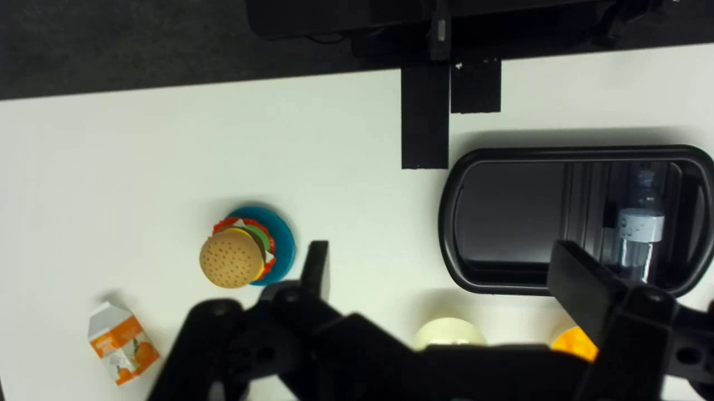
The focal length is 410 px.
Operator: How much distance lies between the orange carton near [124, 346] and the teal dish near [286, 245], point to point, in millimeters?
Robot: 252 mm
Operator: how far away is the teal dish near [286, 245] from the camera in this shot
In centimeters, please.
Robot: 48.3 cm
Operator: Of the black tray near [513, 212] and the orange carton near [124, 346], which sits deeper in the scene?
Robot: the orange carton
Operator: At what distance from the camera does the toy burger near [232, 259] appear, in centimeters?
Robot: 43.7 cm
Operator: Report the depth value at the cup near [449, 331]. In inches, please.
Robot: 18.2 in
